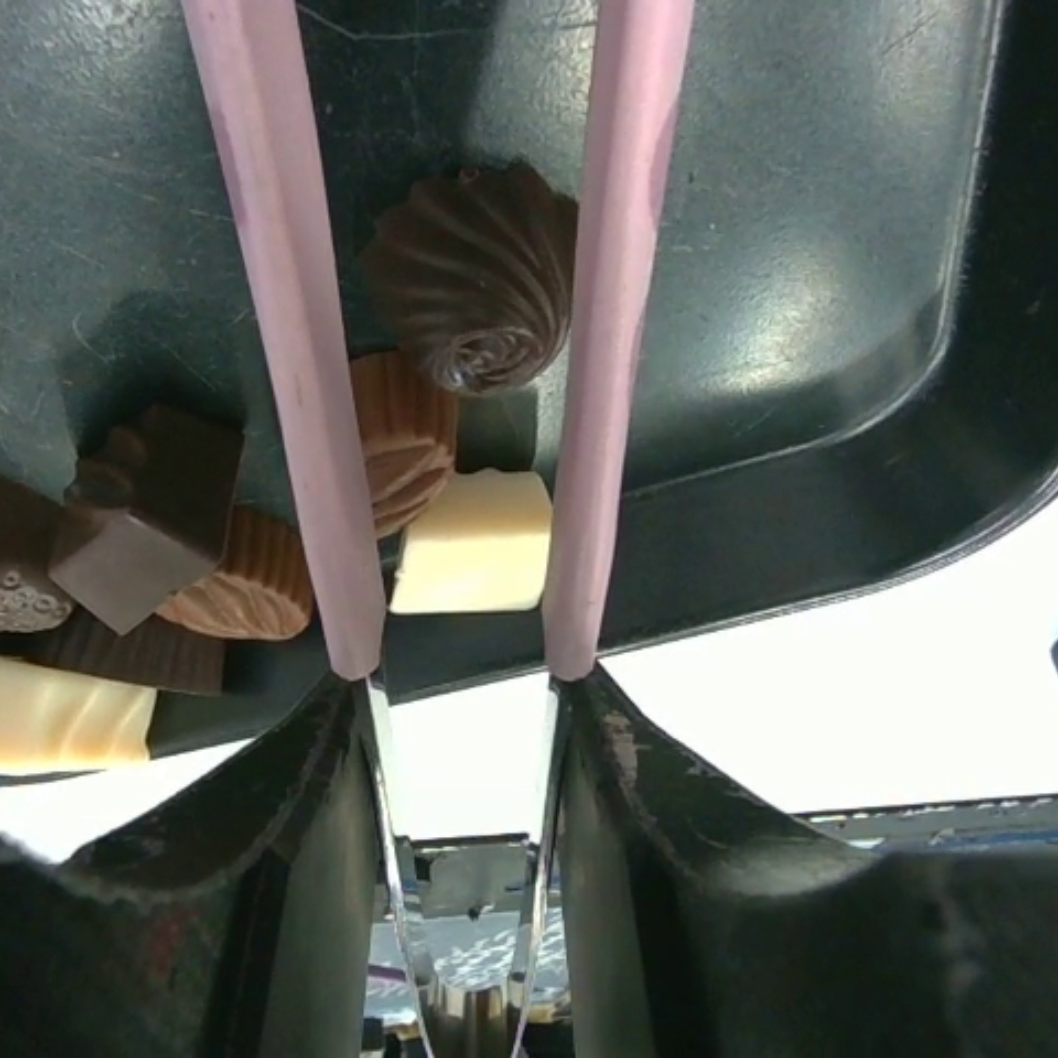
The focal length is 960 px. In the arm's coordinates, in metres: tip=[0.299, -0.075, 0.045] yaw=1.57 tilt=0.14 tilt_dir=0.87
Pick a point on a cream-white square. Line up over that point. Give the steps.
Cream-white square: at (472, 543)
Going straight down, the gripper lands at: (455, 554)
Gap right in the picture ≈ 0.002 m
Gap up in the picture ≈ 0.002 m
Picture right, in the arm's axes = (cos(yaw), sin(yaw)) = (cos(1.57), sin(1.57)) = (0.001, 1.000)
Picture up, in the arm's axes = (-sin(yaw), cos(yaw)) = (-1.000, 0.001)
Move = gap right * picture right + gap up * picture up = 0.002 * (0.001, 1.000) + 0.002 * (-1.000, 0.001) = (-0.002, 0.002) m
New position = tip + move = (0.299, -0.075) + (-0.002, 0.002) = (0.297, -0.073) m
Length of the move = sqrt((-0.002)^2 + 0.002^2) = 0.003 m
Lined up before the move (within 0.02 m)? 0.003 < 0.02, so yes
